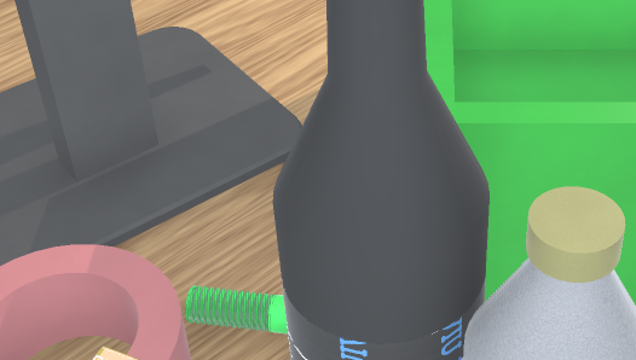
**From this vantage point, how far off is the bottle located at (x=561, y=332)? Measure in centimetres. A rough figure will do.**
35 cm

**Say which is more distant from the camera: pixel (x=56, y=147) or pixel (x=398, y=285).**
Pixel (x=56, y=147)

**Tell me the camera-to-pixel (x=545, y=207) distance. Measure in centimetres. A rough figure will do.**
35 cm

